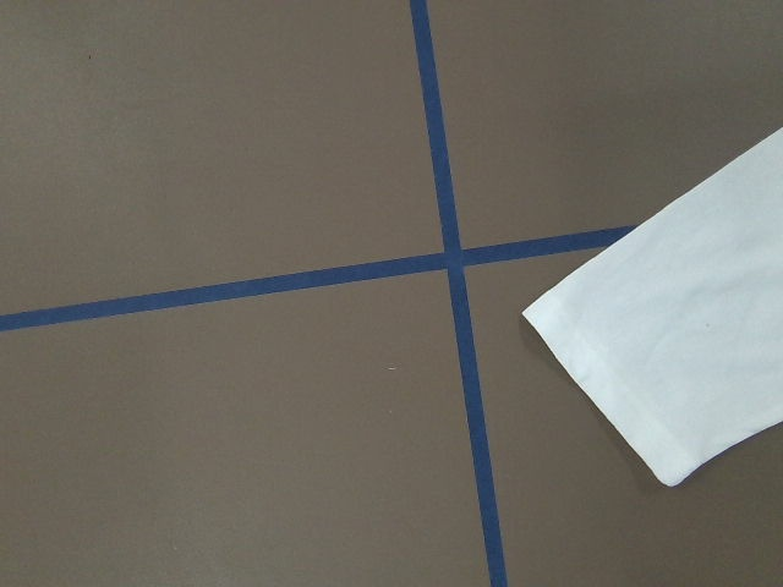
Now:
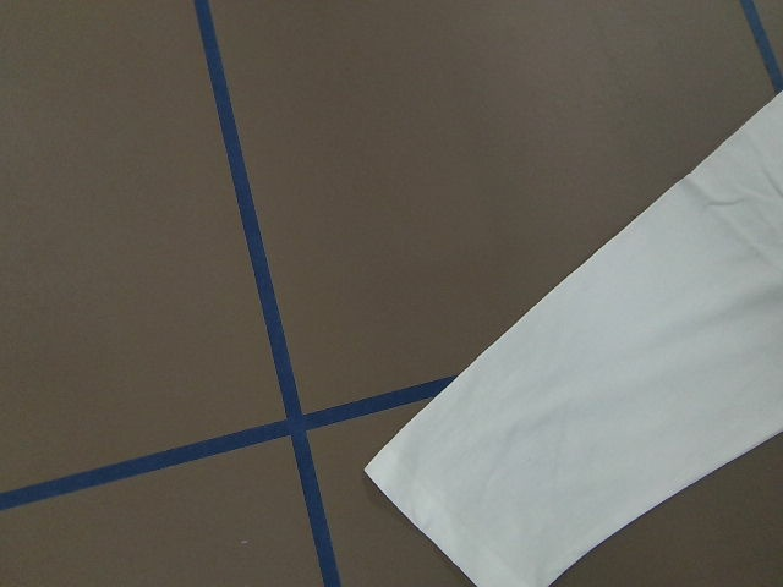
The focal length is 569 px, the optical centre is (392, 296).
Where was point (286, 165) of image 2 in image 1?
out of view
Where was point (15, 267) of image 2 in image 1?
[184, 71]
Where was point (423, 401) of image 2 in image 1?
[596, 249]
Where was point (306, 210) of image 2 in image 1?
[486, 27]
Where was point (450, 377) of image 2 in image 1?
[629, 226]
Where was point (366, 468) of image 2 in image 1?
[525, 311]
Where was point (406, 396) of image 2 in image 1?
[577, 242]
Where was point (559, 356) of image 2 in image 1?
[762, 215]
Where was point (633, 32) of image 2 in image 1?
out of view
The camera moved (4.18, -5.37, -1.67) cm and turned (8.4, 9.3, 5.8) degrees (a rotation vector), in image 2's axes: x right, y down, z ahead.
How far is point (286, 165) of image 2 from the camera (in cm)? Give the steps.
In image 1: out of view, so can't triangulate
Depth by eye ≈ 38.1 cm
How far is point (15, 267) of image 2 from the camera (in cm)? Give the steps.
In image 1: (184, 71)
Lens distortion: small
With the camera's turn undone = (184, 71) rotated by (-8.4, -9.3, -5.8) degrees = (65, 176)
Disparity in y = 176 - 267 = -91 px
Pixels from centre = 176 - 296 = -120 px
Depth = (focal length × move down - pixels from centre × move ahead) / disparity = (569 × (-5.37) - (-120) × (-1.67)) / (-91) = (-3055.53 - 200.4) / (-91) = -3255.93 / (-91) = 35.8 cm
